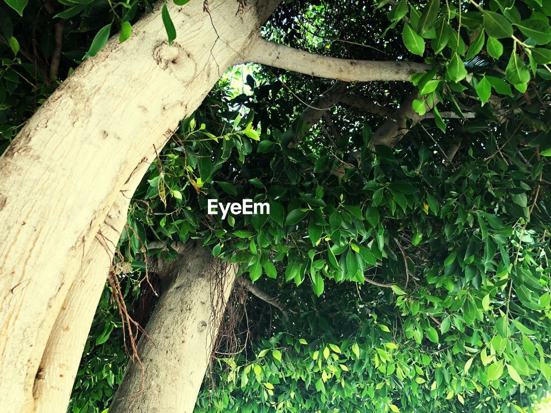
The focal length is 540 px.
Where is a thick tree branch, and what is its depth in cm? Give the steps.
Position in the image: (329, 64)
Endpoints: (247, 54), (425, 71)
Span in pixels = √((425 − 247)² + (71 − 54)²) = 179 px
Physical span ≈ 48.1 cm
Distance = focal length × physical span / span in pixels = 540 × 48.1 / 179 = 145.1 cm
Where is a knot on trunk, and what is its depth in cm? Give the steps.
Position in the image: (175, 60)
Endpoints: (157, 46), (193, 75)
Span in pixels = √((193 − 157)² + (75 − 46)²) = 46 px
Physical span ≈ 9.7 cm
Distance = focal length × physical span / span in pixels = 540 × 9.7 / 46 = 113.9 cm
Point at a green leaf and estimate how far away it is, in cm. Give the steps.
Position in the image: (98, 41)
Endpoints: (85, 58), (110, 23)
Span in pixels = √((110 − 85)² + (58 − 23)²) = 43 px
Physical span ≈ 8.3 cm
Distance = focal length × physical span / span in pixels = 540 × 8.3 / 43 = 104.2 cm
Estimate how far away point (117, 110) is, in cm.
106.7
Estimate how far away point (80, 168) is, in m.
1.017
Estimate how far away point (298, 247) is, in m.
1.903
